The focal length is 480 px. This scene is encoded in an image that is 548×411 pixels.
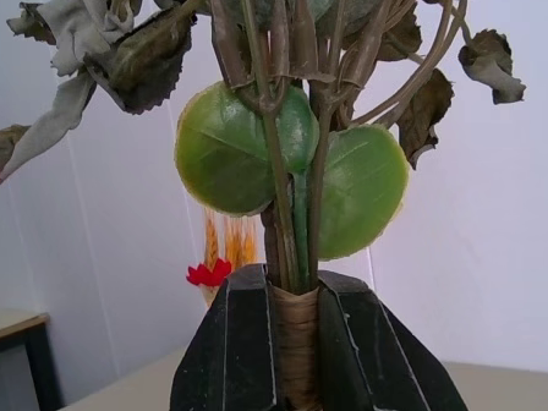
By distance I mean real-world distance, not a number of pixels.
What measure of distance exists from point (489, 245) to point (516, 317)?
105 millimetres

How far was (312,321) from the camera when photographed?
84mm

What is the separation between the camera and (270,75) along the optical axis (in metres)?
0.088

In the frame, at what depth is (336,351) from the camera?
0.231 feet

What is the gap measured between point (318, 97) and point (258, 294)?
37 millimetres

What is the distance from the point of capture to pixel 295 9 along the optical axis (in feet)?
0.285

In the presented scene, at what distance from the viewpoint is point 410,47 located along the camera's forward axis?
0.346ft

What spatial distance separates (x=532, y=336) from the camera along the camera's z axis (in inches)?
25.70

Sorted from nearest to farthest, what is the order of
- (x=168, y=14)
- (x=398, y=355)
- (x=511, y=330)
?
1. (x=398, y=355)
2. (x=168, y=14)
3. (x=511, y=330)

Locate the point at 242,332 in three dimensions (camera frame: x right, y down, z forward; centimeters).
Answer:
(-0.5, 1.8, 6.9)

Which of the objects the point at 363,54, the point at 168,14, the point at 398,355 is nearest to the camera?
the point at 398,355

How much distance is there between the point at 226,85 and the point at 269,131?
0.012 metres

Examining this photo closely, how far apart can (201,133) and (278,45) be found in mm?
21

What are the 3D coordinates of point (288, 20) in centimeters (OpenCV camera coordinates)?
(0.2, -3.2, 8.7)

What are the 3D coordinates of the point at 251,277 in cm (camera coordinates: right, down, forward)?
(-0.4, 1.3, 8.9)

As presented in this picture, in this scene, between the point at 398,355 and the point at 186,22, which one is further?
the point at 186,22

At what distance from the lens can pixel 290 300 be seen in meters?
0.084

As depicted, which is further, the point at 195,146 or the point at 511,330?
the point at 511,330

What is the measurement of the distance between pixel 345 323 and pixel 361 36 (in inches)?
1.99

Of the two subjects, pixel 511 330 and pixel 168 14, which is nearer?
pixel 168 14

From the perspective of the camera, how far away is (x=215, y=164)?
8.9cm

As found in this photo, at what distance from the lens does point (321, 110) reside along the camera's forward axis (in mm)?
89
